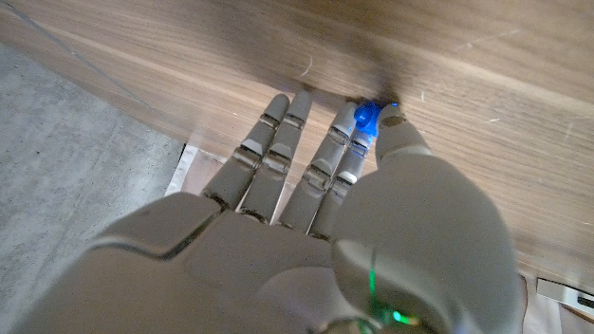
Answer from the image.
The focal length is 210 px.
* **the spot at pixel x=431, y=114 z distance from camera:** 130 millimeters
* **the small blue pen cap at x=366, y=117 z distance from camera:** 130 millimeters
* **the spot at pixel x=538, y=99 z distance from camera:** 94 millimeters
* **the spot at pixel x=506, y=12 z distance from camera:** 70 millimeters
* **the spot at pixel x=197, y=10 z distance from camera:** 125 millimeters
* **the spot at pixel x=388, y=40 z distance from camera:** 96 millimeters
